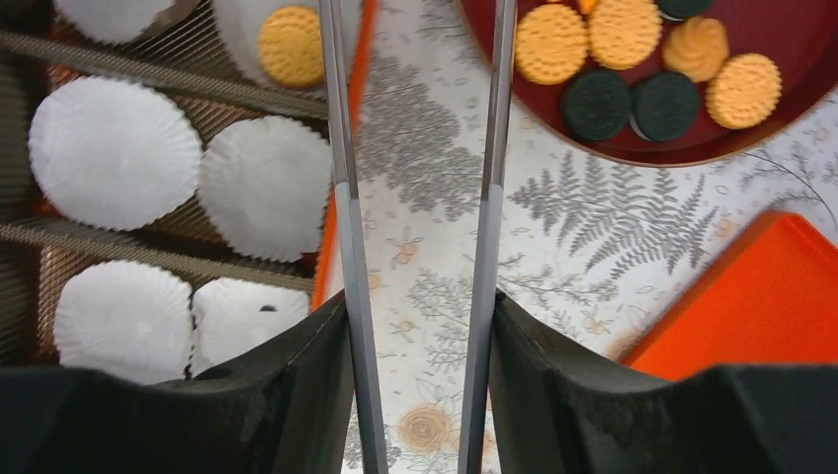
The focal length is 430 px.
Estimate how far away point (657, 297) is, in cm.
32.7
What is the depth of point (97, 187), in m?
0.273
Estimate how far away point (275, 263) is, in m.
0.271
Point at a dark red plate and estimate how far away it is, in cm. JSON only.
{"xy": [781, 29], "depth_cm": 29.1}
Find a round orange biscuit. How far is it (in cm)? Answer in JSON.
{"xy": [289, 46], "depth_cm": 25.9}
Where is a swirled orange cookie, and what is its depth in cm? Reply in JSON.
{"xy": [697, 51], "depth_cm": 27.6}
